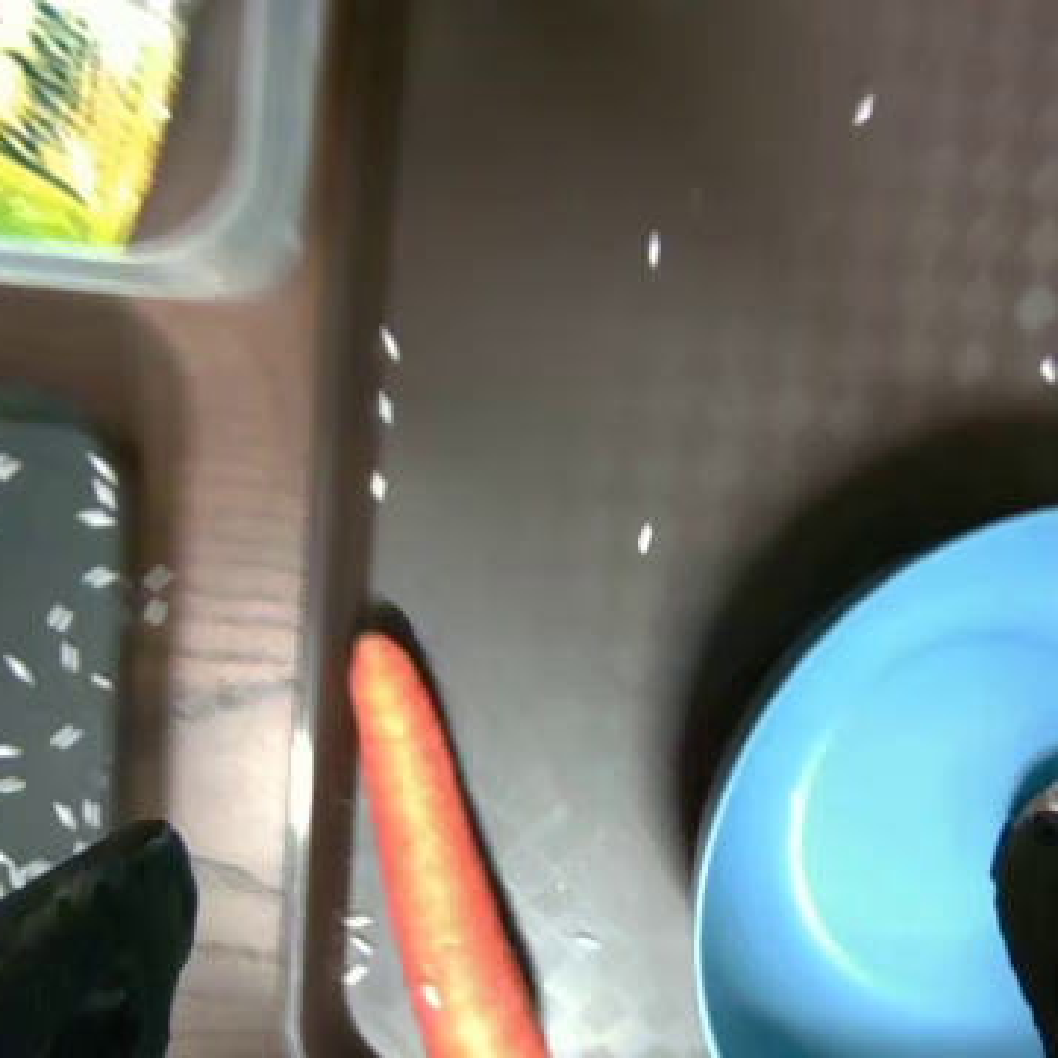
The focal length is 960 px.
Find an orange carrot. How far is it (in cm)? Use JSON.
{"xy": [477, 1015], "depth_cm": 24.1}
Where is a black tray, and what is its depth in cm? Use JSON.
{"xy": [921, 342], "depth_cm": 26.5}
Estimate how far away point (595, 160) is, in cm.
24.4
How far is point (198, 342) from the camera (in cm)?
23.7
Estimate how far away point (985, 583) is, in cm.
25.5
